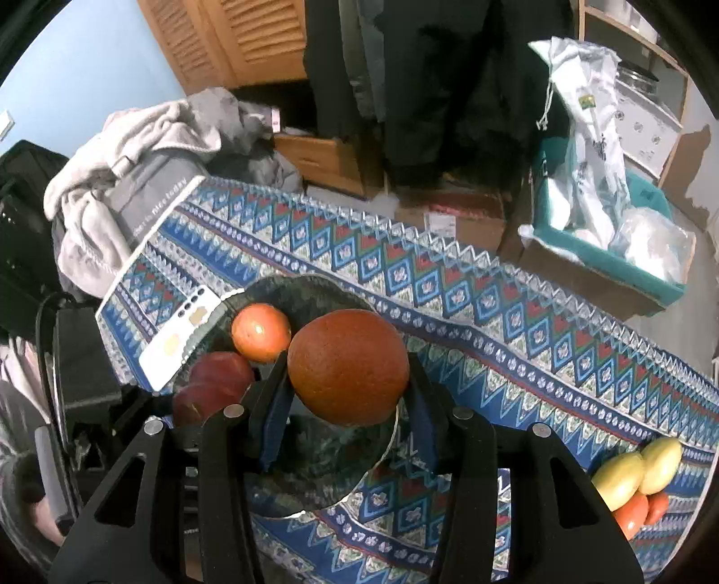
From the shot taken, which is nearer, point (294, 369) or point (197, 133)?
point (294, 369)

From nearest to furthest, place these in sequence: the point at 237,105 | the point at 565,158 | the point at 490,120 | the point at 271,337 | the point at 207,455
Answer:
the point at 207,455 < the point at 271,337 < the point at 565,158 < the point at 490,120 < the point at 237,105

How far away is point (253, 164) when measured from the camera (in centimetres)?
76.5

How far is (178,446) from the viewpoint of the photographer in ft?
0.201

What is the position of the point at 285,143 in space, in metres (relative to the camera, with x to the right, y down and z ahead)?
(-0.205, -0.482, 0.799)

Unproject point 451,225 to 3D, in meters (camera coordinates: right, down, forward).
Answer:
(0.237, -0.149, 0.594)

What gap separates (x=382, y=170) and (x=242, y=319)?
2.295 feet

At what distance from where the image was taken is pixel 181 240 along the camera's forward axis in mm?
412

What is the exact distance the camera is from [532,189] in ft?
1.248

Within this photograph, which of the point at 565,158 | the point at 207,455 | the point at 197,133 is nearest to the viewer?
the point at 207,455

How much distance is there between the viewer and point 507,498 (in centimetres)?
17.3

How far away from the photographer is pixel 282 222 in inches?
14.80

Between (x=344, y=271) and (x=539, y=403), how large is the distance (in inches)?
10.34

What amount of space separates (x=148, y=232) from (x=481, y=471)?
0.619 m

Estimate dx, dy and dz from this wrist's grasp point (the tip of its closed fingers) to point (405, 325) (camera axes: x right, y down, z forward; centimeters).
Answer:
(5.8, -0.1, 15.1)

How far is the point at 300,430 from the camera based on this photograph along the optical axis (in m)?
0.251

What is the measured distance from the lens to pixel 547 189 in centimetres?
33.1

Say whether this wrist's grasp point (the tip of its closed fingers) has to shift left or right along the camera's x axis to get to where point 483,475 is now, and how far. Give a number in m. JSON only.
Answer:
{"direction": "right", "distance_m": 0.031}

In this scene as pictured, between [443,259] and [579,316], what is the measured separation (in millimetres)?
174

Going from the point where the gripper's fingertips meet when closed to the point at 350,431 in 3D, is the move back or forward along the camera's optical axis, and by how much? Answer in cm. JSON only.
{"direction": "forward", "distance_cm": 10.8}

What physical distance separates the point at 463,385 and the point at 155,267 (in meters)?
0.494

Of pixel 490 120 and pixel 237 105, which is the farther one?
pixel 237 105

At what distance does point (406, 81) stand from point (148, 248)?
0.528 meters

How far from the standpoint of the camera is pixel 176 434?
66mm

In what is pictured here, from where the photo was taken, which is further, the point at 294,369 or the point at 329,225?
the point at 329,225

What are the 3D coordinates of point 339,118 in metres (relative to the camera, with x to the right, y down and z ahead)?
(-0.016, -0.353, 0.491)

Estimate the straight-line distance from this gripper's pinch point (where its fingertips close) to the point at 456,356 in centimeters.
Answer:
14.1
